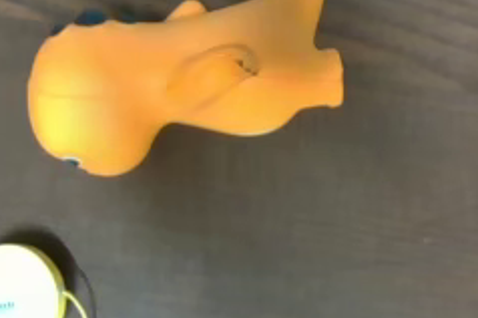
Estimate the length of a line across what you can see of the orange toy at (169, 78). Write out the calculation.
Physical span: about 13.2 cm
Edge pixels: (33, 128), (316, 26)
Span in the image = sqrt((316 - 33)^2 + (128 - 26)^2) = 301 px
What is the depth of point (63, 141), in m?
0.279
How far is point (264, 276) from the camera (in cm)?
32.7
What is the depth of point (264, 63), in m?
0.273
